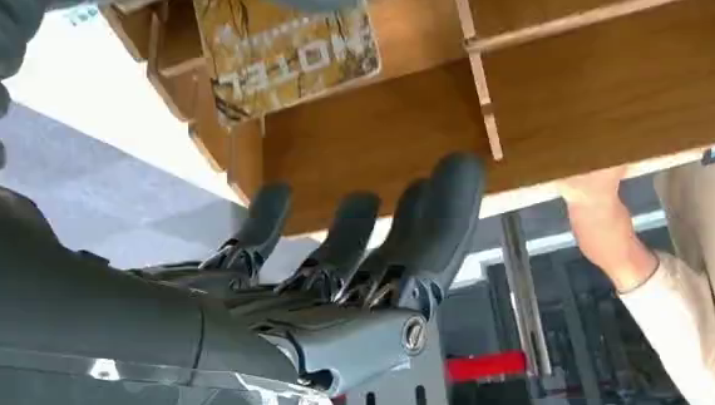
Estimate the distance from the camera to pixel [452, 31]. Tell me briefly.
Estimated at 214 millimeters.

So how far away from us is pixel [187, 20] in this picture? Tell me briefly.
Roughly 185 millimeters from the viewpoint.

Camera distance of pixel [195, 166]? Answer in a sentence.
The camera is 454 millimeters from pixel [195, 166].

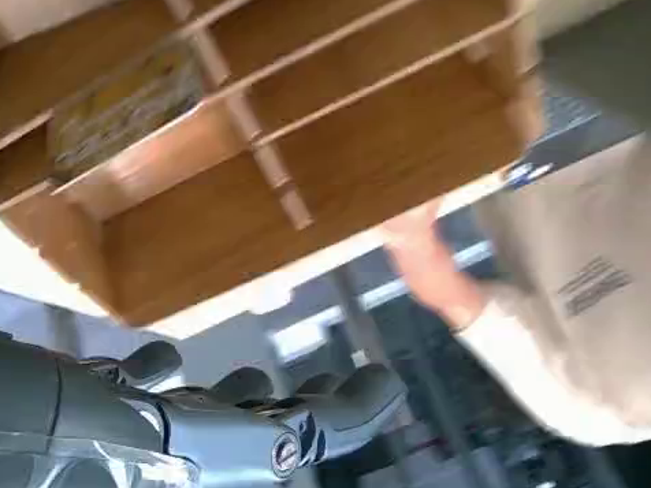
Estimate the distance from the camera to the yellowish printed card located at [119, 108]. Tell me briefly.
Estimated at 188 millimeters.

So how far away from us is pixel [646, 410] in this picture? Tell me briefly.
Roughly 818 millimeters from the viewpoint.

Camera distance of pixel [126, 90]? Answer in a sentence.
The camera is 190 millimeters from pixel [126, 90].

